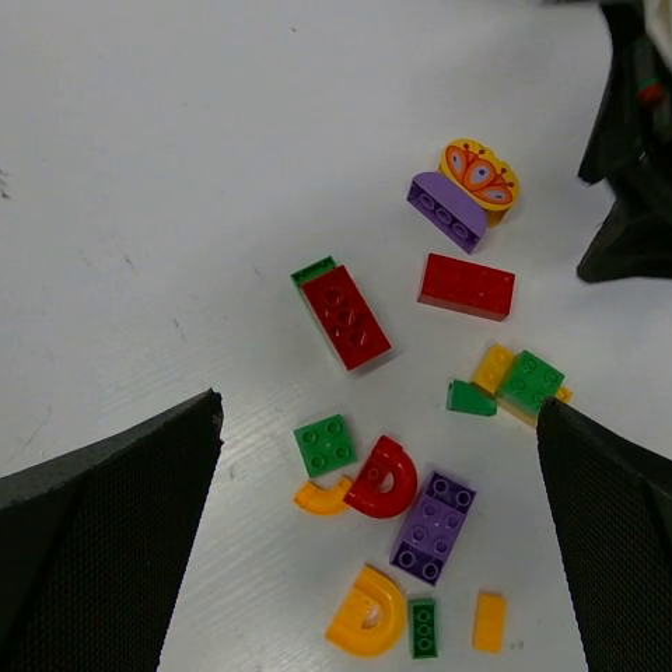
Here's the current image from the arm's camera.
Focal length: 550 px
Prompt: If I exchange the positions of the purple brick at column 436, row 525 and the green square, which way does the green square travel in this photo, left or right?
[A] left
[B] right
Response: B

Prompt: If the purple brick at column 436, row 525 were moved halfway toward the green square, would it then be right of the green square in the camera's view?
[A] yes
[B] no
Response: A

